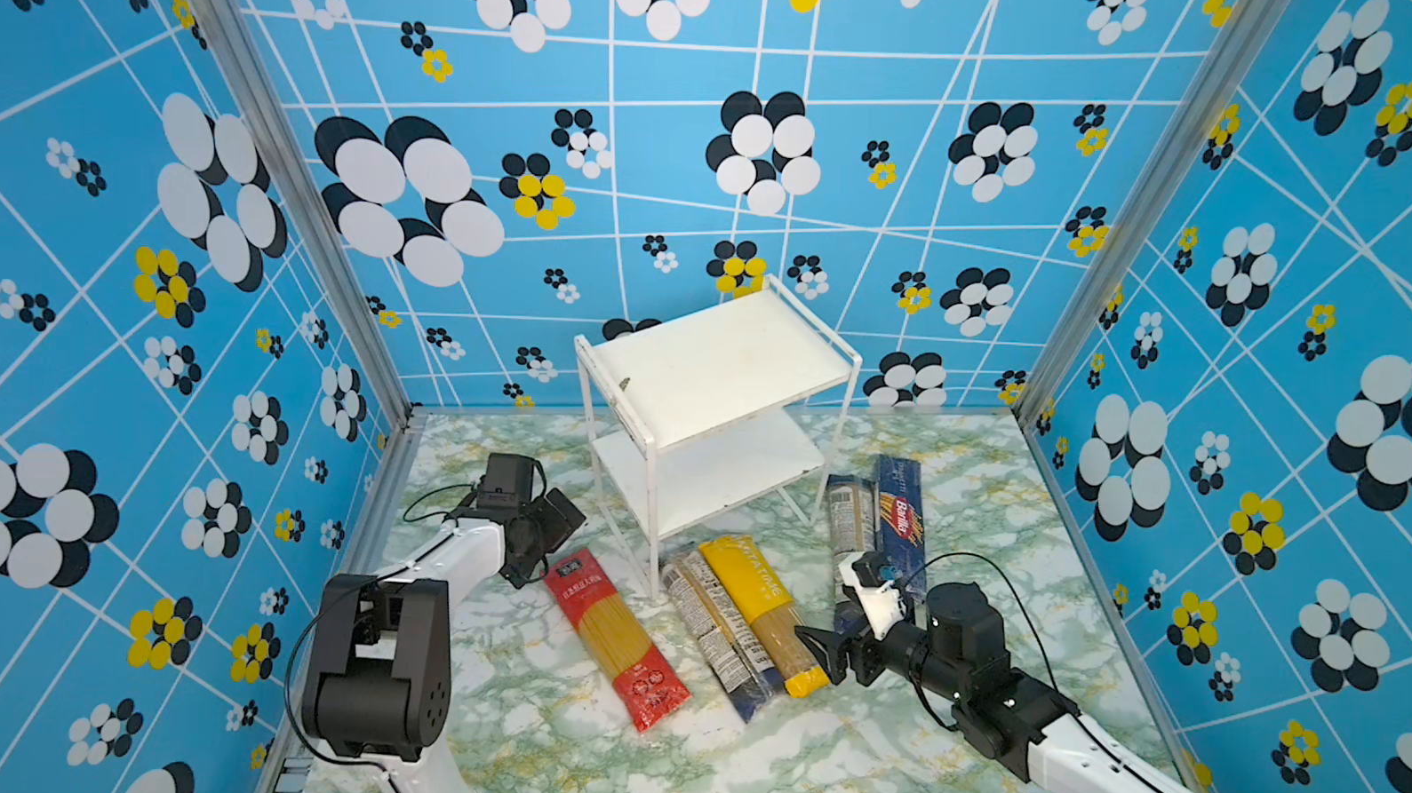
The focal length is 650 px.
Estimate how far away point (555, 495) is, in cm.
91.9
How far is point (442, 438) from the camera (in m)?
1.19
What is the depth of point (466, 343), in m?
1.15
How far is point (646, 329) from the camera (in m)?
0.86
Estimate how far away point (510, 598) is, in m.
0.98
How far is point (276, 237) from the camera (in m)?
0.90
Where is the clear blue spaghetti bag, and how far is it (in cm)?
(699, 599), 94.2 cm
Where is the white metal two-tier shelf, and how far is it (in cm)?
(698, 413), 76.6 cm
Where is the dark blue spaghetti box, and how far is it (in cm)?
(892, 475), 108.3 cm
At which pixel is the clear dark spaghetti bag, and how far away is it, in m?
(852, 501), 1.055 m
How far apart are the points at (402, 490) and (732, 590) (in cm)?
59.3
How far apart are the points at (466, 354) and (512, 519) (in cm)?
55.8
